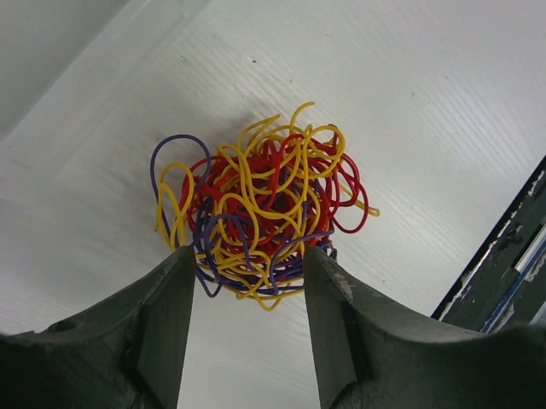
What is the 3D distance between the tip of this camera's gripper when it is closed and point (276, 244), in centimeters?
3.3

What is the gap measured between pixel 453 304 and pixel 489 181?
110 mm

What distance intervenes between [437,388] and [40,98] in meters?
0.189

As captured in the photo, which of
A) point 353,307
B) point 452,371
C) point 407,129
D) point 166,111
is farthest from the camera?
point 407,129

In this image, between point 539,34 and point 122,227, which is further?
point 539,34

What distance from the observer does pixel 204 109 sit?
198 millimetres

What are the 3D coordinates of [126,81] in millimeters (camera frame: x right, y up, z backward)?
(-73, 61, -179)

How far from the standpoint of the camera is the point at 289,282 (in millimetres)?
199

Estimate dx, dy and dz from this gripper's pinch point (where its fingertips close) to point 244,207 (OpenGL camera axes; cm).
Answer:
(-0.4, 1.8, -2.4)

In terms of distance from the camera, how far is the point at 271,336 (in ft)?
0.840

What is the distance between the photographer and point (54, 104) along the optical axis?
0.168 metres

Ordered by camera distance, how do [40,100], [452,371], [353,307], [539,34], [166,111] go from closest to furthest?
[452,371]
[353,307]
[40,100]
[166,111]
[539,34]

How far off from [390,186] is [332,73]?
0.299 feet

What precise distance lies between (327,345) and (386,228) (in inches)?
7.35

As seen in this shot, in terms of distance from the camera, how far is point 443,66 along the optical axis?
0.258 meters

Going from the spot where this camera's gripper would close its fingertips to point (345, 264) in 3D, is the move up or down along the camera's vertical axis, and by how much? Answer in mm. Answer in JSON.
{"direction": "down", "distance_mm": 24}

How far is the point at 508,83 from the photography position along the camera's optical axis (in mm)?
288

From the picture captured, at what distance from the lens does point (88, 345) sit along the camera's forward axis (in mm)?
52

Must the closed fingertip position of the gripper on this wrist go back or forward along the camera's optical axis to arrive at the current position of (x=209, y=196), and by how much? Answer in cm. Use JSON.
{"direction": "forward", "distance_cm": 2.9}

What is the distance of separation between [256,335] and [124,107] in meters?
0.167

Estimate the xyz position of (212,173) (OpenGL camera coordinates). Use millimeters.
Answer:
(-31, 16, -187)

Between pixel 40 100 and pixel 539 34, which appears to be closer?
pixel 40 100

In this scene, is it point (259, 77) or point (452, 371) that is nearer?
point (452, 371)

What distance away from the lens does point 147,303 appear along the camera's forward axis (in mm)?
85

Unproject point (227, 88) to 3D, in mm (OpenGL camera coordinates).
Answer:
(-25, 64, -201)

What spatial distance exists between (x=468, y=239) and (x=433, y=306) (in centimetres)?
6.4

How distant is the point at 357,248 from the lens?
0.268 m
